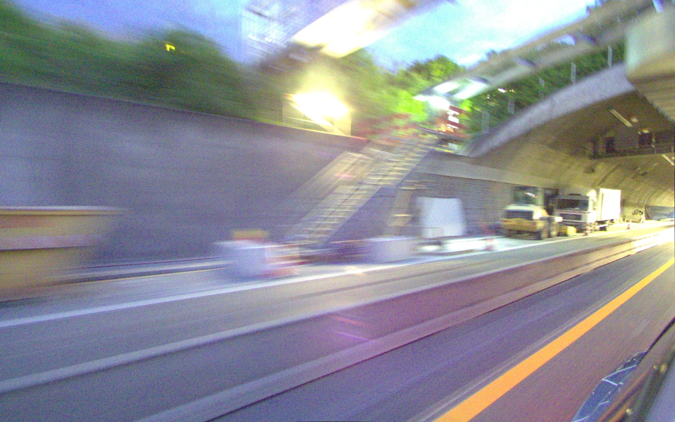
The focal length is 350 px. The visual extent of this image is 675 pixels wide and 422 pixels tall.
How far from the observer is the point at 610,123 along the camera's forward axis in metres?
23.6

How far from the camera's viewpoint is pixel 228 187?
10311mm

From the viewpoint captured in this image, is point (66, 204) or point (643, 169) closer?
point (66, 204)

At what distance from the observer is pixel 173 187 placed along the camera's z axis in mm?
9326

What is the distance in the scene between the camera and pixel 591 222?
2347cm

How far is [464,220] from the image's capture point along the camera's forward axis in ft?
60.5

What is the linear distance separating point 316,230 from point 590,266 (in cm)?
713

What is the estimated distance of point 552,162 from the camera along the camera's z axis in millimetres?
24668

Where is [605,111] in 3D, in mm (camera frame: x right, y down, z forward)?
(16699, -5623, 21355)

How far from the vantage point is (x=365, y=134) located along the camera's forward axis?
15775mm

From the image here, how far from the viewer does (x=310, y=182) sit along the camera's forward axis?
12.2 metres

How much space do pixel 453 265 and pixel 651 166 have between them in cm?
4771

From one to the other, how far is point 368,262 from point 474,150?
12.0m

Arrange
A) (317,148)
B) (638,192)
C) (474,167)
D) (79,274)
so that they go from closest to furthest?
(79,274) → (317,148) → (474,167) → (638,192)

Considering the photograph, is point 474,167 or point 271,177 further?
point 474,167

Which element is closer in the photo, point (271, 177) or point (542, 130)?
point (271, 177)

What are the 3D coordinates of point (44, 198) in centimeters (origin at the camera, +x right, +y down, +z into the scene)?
(-628, -18, 761)

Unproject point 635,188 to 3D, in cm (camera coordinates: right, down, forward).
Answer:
(4055, -242, 4675)

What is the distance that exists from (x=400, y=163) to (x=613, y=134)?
20.9 m

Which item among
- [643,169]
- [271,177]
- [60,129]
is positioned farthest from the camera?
[643,169]

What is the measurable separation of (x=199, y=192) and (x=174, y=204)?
755 millimetres

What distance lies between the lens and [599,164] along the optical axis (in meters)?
30.9

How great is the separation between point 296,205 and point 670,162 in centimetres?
5358
